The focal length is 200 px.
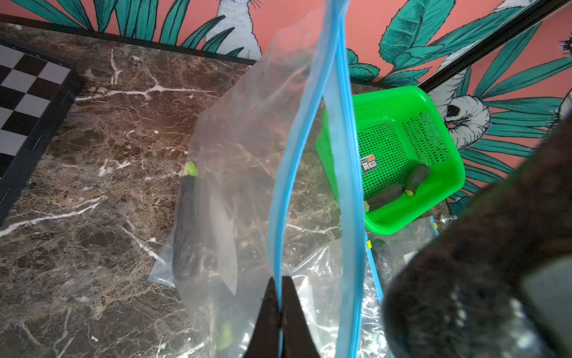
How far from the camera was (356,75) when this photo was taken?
630mm

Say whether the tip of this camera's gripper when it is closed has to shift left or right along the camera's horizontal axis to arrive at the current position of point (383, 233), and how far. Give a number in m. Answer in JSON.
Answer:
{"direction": "right", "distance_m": 0.183}

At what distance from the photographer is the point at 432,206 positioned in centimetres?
43.0

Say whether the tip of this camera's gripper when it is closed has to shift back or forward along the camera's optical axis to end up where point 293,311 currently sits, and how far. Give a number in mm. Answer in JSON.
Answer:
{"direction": "back", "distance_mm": 24}

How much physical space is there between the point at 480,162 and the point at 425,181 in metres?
0.211

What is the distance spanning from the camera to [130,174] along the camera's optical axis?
1.071 ft

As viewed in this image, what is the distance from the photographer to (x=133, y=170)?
1.082ft

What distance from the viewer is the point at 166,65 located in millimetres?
398

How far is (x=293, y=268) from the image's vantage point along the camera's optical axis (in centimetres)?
37.6

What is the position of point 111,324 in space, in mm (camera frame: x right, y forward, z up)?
(-230, 272, -192)

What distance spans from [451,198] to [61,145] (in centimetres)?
97.0

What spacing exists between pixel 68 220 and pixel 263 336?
371 mm

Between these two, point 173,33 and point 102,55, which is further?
point 173,33

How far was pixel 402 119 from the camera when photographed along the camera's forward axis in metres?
0.585

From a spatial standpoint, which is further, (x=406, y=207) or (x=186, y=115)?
(x=406, y=207)

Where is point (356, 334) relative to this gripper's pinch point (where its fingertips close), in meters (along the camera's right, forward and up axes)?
(0.037, 0.004, -0.024)

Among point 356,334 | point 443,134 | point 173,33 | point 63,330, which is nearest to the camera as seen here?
point 356,334

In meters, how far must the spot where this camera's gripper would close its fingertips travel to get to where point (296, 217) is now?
0.318

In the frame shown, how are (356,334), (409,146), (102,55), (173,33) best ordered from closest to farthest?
(356,334) < (102,55) < (173,33) < (409,146)

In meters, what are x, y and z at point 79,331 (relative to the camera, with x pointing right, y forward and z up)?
(-0.262, 0.260, -0.192)

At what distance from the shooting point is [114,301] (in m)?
0.279

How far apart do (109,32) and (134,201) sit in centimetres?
32.7

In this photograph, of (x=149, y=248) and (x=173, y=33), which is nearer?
(x=149, y=248)

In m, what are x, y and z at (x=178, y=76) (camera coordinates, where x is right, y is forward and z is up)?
(-0.204, 0.401, 0.181)

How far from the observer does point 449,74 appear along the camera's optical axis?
25.68 inches

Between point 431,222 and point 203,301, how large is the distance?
0.578 metres

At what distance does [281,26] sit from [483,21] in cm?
52.7
